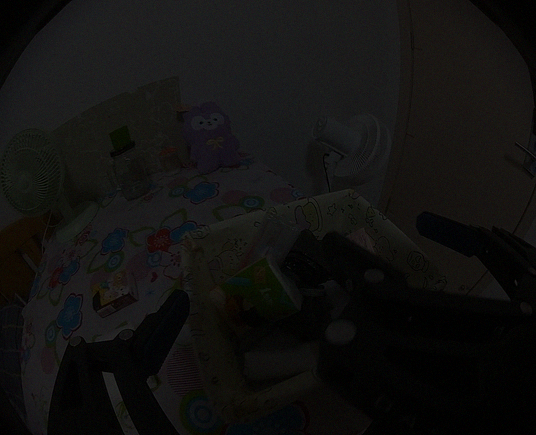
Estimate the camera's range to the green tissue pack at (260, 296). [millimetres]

Its depth is about 162 millimeters.

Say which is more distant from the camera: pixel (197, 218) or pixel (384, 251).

That's pixel (197, 218).

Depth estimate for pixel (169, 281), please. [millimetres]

256 millimeters.

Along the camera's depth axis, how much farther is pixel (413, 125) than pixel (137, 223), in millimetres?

Just about 397 millimeters.

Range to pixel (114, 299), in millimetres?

Approximately 204 millimeters.

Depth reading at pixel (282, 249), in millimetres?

About 186 millimeters from the camera.

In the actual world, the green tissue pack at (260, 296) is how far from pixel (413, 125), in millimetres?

The distance is about 1128 millimeters.

